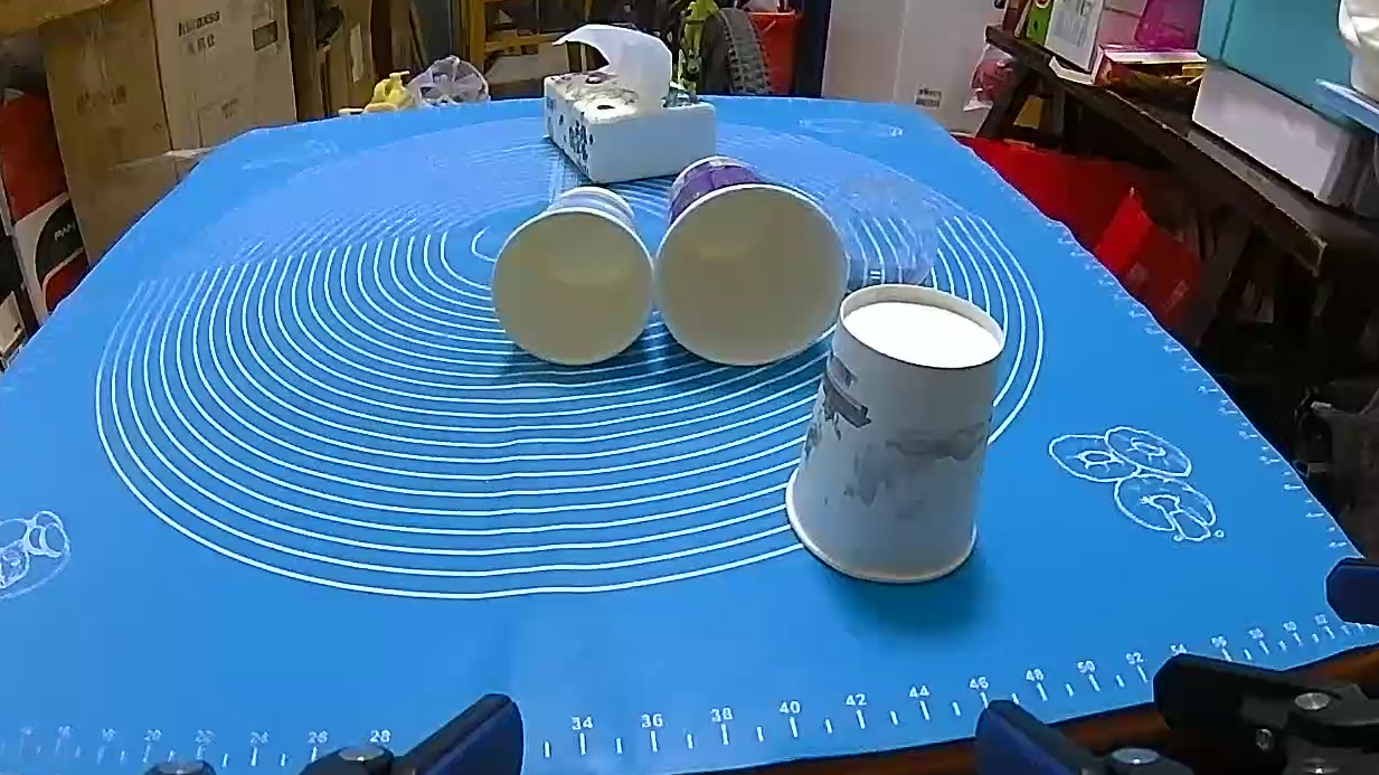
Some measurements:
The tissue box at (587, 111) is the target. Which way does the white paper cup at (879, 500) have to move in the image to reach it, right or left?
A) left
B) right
A
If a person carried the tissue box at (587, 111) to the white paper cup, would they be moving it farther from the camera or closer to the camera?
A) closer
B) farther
A
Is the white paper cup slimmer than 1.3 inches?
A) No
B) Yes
A
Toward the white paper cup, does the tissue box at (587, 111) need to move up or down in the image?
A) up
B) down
B
